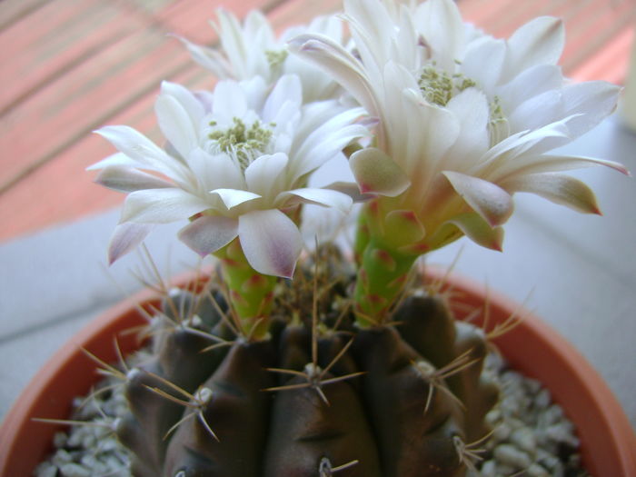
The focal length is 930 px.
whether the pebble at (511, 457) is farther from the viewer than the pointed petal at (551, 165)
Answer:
Yes.
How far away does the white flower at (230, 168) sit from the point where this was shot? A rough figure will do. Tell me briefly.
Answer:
Approximately 6 inches.
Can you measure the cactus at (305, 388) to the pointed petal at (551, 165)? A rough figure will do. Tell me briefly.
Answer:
Estimated: 2 inches.
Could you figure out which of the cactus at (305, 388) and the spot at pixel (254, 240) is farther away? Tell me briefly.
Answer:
That's the cactus at (305, 388).
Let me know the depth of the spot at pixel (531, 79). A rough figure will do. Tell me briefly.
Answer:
Roughly 6 inches from the viewpoint.
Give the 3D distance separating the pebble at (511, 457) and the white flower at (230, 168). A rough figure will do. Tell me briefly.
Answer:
4 inches or so.
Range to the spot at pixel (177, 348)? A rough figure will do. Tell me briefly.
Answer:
Its depth is about 7 inches.
